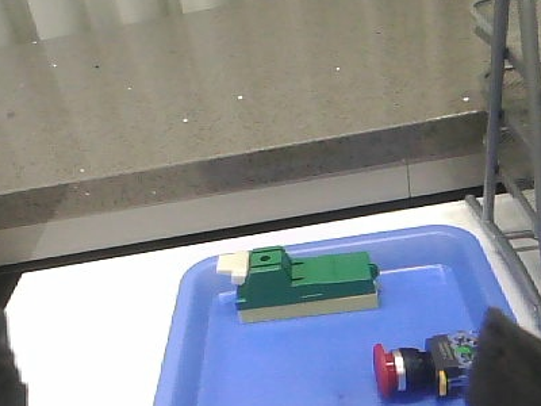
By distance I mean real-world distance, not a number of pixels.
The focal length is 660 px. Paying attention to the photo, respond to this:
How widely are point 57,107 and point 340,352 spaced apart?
0.54m

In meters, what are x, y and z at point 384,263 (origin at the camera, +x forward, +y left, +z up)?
(0.583, -0.100, -0.053)

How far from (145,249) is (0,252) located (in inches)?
5.98

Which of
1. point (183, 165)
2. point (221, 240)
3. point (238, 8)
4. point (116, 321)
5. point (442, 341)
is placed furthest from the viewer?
point (238, 8)

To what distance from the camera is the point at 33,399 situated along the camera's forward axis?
0.53 meters

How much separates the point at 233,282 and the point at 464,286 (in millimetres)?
187

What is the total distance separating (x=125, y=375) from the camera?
53.5 cm

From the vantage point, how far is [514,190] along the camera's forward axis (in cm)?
53.2

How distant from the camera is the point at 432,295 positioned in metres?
0.55

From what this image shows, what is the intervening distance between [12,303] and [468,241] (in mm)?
435

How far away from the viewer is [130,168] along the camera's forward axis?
65.4cm

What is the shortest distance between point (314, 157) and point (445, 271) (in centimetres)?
16.6

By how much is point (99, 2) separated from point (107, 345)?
786mm

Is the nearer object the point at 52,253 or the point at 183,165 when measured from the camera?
the point at 183,165

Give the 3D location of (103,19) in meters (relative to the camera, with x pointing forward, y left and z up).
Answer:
(1.190, 0.299, 0.328)

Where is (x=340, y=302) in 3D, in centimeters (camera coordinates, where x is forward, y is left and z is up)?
(54.5, -5.7, -8.2)

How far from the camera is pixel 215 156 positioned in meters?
0.64

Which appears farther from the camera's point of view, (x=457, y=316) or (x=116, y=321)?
(x=116, y=321)

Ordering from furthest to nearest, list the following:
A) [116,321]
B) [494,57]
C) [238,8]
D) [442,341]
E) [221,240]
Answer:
[238,8], [221,240], [116,321], [494,57], [442,341]

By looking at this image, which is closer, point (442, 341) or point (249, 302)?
point (442, 341)

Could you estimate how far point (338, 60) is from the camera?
825 mm

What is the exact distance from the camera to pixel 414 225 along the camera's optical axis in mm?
643

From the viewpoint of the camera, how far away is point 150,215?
0.68 m
